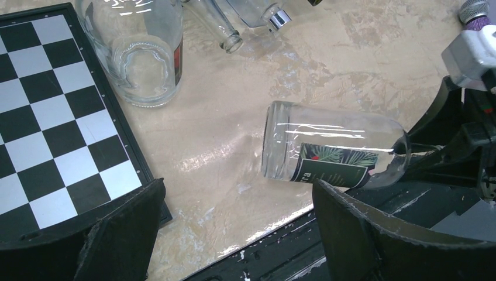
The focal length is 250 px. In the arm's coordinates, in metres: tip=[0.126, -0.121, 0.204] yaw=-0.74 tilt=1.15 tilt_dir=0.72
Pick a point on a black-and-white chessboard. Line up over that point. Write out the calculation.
Black-and-white chessboard: at (69, 167)
Where the gripper would land: (208, 202)
Error right in the picture ≈ -0.161 m
Error up in the picture ≈ 0.035 m
Picture right, in the arm's axes = (cos(yaw), sin(yaw)) = (cos(-0.74), sin(-0.74)) = (0.738, -0.674)
Picture up, in the arm's axes = (-sin(yaw), cos(yaw)) = (0.674, 0.738)
Move = error right × picture right + error up × picture up = -0.161 × (0.738, -0.674) + 0.035 × (0.674, 0.738) = (-0.095, 0.134) m
Target = tip + move = (0.126, -0.121) + (-0.095, 0.134) = (0.031, 0.013) m
Length of the move = √((-0.095)² + 0.134²) = 0.164 m
Lined up before moving (within 0.02 m)? 0.164 ≥ 0.02, so no
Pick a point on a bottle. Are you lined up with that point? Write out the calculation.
Bottle: at (336, 146)
Where the gripper would land: (208, 202)
Error right in the picture ≈ 0.114 m
Error up in the picture ≈ 0.050 m
Picture right, in the arm's axes = (cos(yaw), sin(yaw)) = (cos(-0.74), sin(-0.74)) = (0.738, -0.674)
Picture up, in the arm's axes = (-sin(yaw), cos(yaw)) = (0.674, 0.738)
Move = error right × picture right + error up × picture up = 0.114 × (0.738, -0.674) + 0.050 × (0.674, 0.738) = (0.118, -0.040) m
Target = tip + move = (0.126, -0.121) + (0.118, -0.040) = (0.244, -0.161) m
Length of the move = √(0.118² + (-0.040)²) = 0.125 m
Lined up (within 0.02 m)? 0.125 ≥ 0.02, so no
